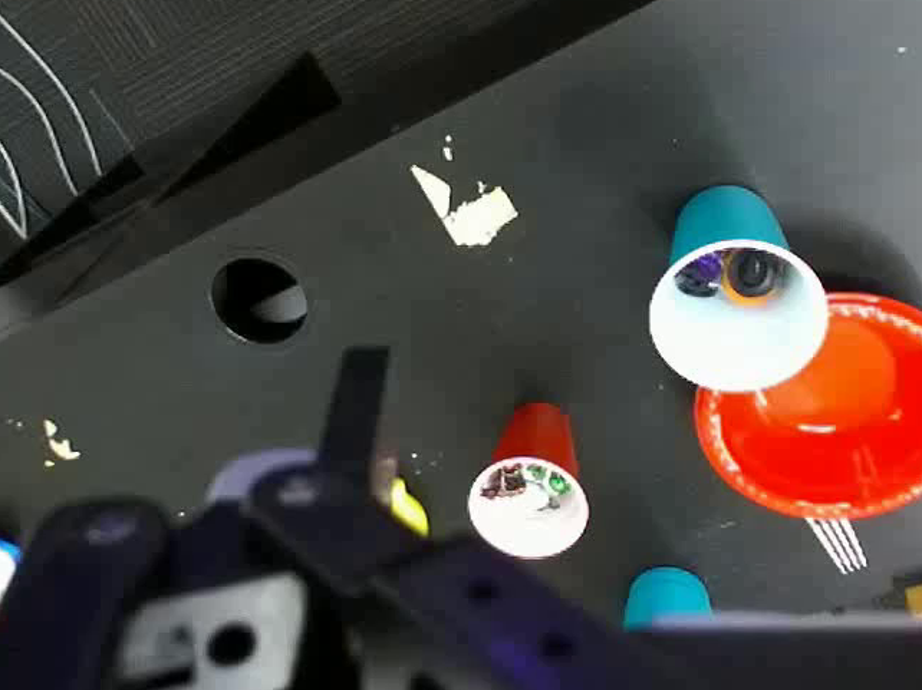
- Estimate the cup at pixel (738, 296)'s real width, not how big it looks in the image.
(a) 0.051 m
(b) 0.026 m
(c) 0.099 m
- c
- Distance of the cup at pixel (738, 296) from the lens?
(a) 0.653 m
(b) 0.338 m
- a
